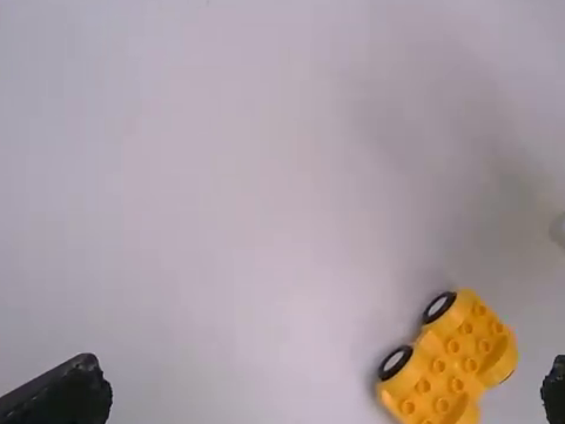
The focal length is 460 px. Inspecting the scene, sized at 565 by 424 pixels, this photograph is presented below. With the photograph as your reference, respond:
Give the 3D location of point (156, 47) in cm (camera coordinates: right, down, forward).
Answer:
(-8.7, -11.5, 32.8)

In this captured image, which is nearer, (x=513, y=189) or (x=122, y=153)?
(x=122, y=153)

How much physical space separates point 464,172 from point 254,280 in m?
0.18

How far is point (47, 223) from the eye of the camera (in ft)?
0.91

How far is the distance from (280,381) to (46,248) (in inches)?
6.15

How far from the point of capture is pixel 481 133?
1.180 feet

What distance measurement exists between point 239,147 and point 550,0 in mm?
351

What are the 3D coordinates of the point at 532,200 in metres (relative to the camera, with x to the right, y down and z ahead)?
(0.200, -0.009, 0.350)

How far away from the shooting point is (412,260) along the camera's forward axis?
315 millimetres

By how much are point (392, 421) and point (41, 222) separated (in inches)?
9.56

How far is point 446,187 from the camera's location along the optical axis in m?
0.34

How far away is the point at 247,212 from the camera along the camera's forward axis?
0.994 feet

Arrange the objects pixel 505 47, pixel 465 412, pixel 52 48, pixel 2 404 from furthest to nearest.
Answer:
pixel 505 47 → pixel 52 48 → pixel 465 412 → pixel 2 404

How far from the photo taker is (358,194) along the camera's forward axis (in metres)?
0.32

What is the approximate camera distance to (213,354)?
0.27m

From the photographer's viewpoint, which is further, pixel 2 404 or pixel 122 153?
pixel 122 153

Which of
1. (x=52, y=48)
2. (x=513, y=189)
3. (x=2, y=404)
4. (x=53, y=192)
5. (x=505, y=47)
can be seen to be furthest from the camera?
(x=505, y=47)

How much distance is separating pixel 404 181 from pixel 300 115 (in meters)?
0.09

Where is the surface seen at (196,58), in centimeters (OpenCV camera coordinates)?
(-6.0, -10.9, 33.1)

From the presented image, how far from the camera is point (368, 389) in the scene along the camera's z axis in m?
0.28

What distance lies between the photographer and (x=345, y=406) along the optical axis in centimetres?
27.7

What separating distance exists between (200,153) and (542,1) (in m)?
0.36

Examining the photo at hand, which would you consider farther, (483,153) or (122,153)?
(483,153)
